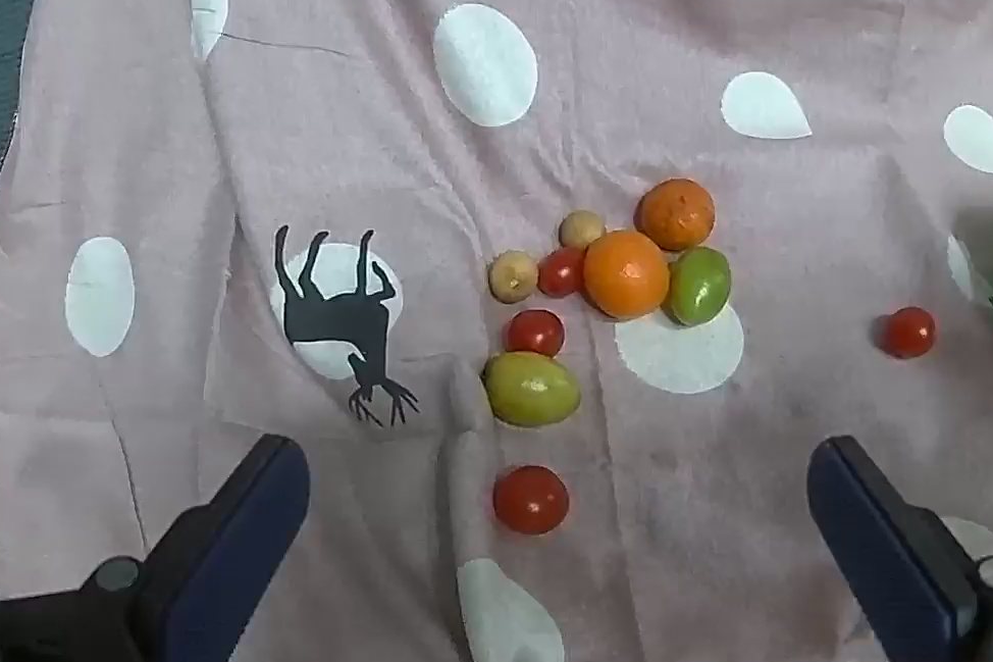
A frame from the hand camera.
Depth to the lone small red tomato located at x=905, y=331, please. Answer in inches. 11.7 inches
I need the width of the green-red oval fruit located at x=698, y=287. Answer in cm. 3.3 centimeters
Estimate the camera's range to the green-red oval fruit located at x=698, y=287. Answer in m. 0.315 meters
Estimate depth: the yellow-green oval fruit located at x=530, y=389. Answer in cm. 27.7 centimeters
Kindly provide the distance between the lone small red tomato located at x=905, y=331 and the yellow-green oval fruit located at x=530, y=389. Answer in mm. 199 millimeters
